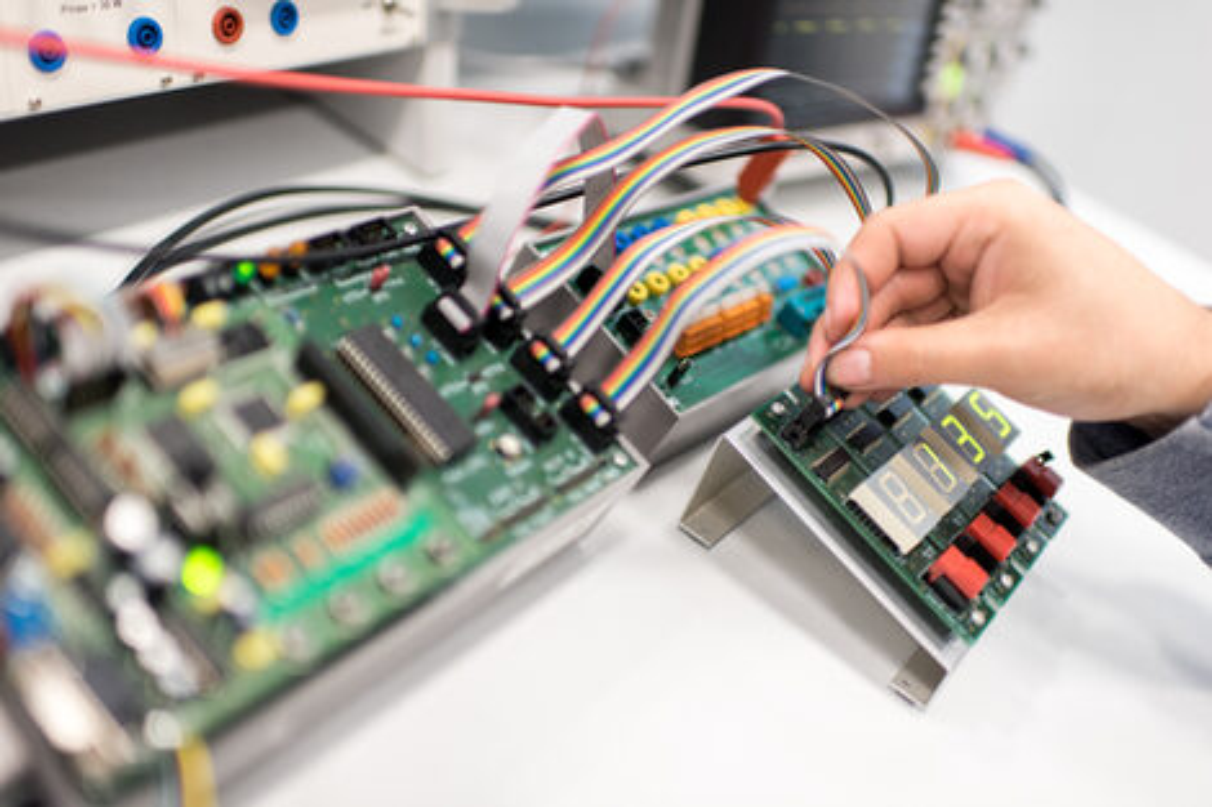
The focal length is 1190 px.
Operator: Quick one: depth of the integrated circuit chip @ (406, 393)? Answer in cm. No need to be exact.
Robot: 37
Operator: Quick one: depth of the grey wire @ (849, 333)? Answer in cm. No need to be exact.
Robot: 43
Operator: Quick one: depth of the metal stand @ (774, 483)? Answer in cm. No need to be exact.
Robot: 43
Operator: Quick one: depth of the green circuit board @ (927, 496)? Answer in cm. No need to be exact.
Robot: 44
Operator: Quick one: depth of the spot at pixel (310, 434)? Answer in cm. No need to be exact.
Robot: 35
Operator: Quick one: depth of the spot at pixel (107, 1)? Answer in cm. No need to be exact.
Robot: 42
